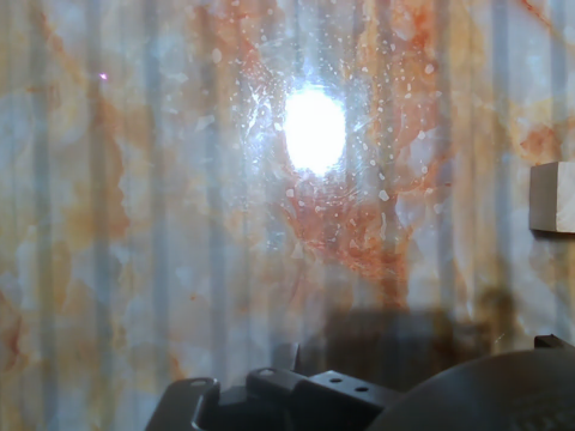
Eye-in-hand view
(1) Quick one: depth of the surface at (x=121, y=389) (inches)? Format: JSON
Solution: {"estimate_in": 17}
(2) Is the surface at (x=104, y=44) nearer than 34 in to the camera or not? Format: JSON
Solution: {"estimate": true}
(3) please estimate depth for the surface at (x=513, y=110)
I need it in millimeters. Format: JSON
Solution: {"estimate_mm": 417}
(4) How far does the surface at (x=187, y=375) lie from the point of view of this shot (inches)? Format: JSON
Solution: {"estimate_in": 17}
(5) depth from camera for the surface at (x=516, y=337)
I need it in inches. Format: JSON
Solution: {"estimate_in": 17}
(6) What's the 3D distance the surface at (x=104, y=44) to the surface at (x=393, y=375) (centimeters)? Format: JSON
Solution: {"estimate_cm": 35}
